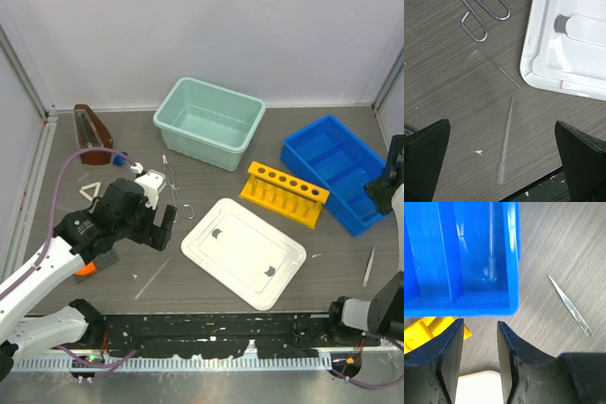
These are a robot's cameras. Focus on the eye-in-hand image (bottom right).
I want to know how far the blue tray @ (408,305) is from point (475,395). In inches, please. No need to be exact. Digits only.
9
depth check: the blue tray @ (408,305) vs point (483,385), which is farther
point (483,385)
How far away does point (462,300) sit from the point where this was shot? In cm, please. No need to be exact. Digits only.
26
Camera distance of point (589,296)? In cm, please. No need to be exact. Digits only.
29
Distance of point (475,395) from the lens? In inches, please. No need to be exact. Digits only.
15
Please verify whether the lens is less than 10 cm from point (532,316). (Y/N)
N
